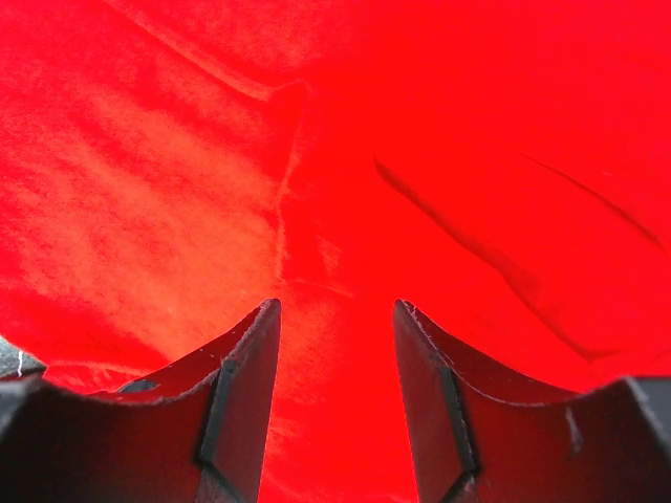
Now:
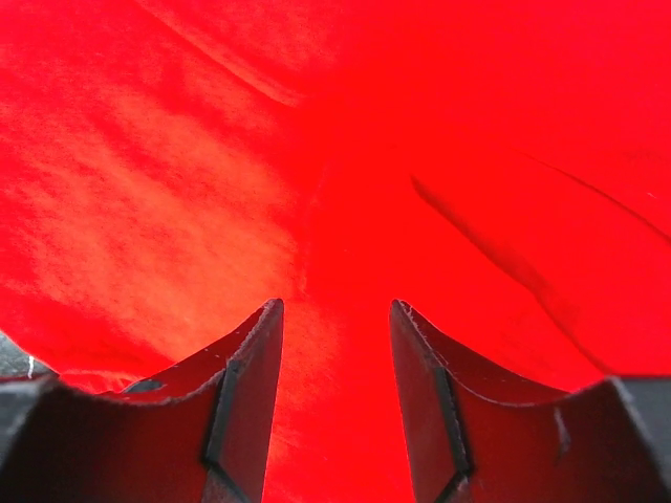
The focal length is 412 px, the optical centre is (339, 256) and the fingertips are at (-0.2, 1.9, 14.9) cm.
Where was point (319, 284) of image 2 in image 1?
[295, 271]
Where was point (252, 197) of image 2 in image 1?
[227, 188]
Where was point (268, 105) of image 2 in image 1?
[238, 98]
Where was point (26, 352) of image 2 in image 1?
[15, 346]
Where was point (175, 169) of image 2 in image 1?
[152, 163]
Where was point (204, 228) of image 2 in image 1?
[183, 220]
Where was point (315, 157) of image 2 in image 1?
[285, 148]
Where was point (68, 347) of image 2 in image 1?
[55, 339]
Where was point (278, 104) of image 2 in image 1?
[247, 97]
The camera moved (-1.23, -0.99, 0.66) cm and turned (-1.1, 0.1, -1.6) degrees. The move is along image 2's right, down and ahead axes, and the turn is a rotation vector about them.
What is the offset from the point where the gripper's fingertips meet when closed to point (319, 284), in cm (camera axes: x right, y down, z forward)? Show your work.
Match in image 1: (295, 271)
Lens distortion: small
Corrected for the turn = (295, 271) rotated by (1.1, -0.1, 1.6) degrees = (294, 262)
Parallax in x = 294 - 319 = -25 px
Pixels from centre = 294 - 339 = -45 px
Depth = (focal length * move right - pixels from centre * move ahead) / parallax = (412 * (-1.23) - (-45) * 0.66) / (-25) = (-506.76 - (-29.7)) / (-25) = -477.06 / (-25) = 19.1 cm
Right of the camera = (x - centre x) * depth / focal length = (319 - 339) * 19.1 / 412 = -0.9 cm
Down from the camera = (y - centre y) * depth / focal length = (284 - 256) * 19.1 / 412 = 1.3 cm
Offset = (right, down, depth) - fingertips = (-0.9, 1.3, 19.1) - (-0.2, 1.9, 14.9) = (-0.7, -0.6, 4.2) cm
Is that point where the fingertips would close? no
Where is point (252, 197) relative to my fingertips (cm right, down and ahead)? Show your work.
Match in image 1: (227, 188)
Lens distortion: small
Corrected for the turn = (227, 188) rotated by (1.1, -0.1, 1.6) degrees = (228, 177)
Parallax in x = 228 - 252 = -24 px
Pixels from centre = 228 - 339 = -111 px
Depth = (focal length * move right - pixels from centre * move ahead) / parallax = (412 * (-1.23) - (-111) * 0.66) / (-24) = (-506.76 - (-73.26)) / (-24) = -433.5 / (-24) = 18.1 cm
Right of the camera = (x - centre x) * depth / focal length = (252 - 339) * 18.1 / 412 = -3.8 cm
Down from the camera = (y - centre y) * depth / focal length = (197 - 256) * 18.1 / 412 = -2.6 cm
Offset = (right, down, depth) - fingertips = (-3.8, -2.6, 18.1) - (-0.2, 1.9, 14.9) = (-3.6, -4.5, 3.2) cm
Is that point where the fingertips would close? no
